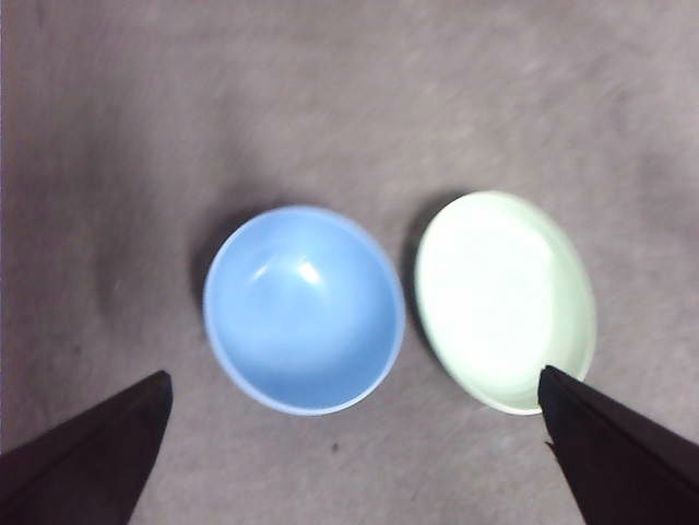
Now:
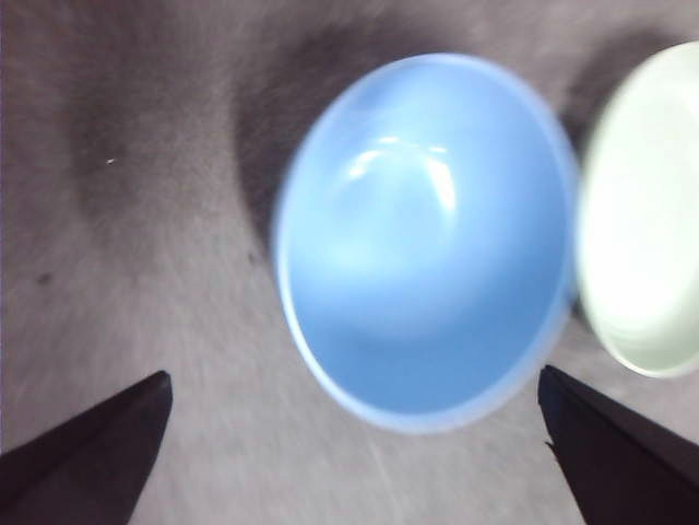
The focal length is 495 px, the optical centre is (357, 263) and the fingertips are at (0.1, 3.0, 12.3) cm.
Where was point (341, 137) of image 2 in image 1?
[245, 256]
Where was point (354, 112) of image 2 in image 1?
[249, 240]
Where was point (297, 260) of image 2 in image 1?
[226, 331]
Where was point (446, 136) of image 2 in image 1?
[311, 254]
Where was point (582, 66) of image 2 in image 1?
[412, 216]
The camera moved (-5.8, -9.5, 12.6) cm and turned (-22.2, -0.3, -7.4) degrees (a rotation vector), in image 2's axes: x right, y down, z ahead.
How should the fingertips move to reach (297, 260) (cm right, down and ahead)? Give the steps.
Same point in image 1: (226, 331)
Lens distortion: small
With the camera's turn undone = (226, 331) rotated by (22.2, 0.3, 7.4) degrees = (230, 119)
Shift in y = 119 - 260 = -141 px
Pixels from centre = 119 - 263 = -144 px
Depth = (focal length * move down - pixels from centre * move ahead) / shift = (495 * (-9.5) - (-144) * 12.6) / (-141) = (-4702.5 - (-1814.4)) / (-141) = -2888.1 / (-141) = 20.5 cm
Right of the camera = (x - centre x) * depth / focal length = (297 - 357) * 20.5 / 495 = -2.5 cm
Down from the camera = (y - centre y) * depth / focal length = (260 - 263) * 20.5 / 495 = -0.1 cm
From the fingertips = (right, down, depth) - fingertips = (-2.5, -0.1, 20.5) - (0.1, 3.0, 12.3) = (-2.6, -3.1, 8.2) cm
Would closing now pinch that exact spot? no
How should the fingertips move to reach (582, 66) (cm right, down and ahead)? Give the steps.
Same point in image 1: (412, 216)
Lens distortion: small
With the camera's turn undone = (412, 216) rotated by (22.2, 0.3, 7.4) degrees = (441, 14)
Shift in x = 441 - 582 = -141 px
Pixels from centre = 441 - 357 = 84 px
Depth = (focal length * move right - pixels from centre * move ahead) / shift = (495 * (-5.8) - 84 * 12.6) / (-141) = (-2871 - 1058.4) / (-141) = -3929.4 / (-141) = 27.9 cm
Right of the camera = (x - centre x) * depth / focal length = (582 - 357) * 27.9 / 495 = 12.7 cm
Down from the camera = (y - centre y) * depth / focal length = (66 - 263) * 27.9 / 495 = -11.1 cm
From the fingertips = (right, down, depth) - fingertips = (12.7, -11.1, 27.9) - (0.1, 3.0, 12.3) = (12.6, -14.1, 15.6) cm
Would closing now pinch that exact spot? no
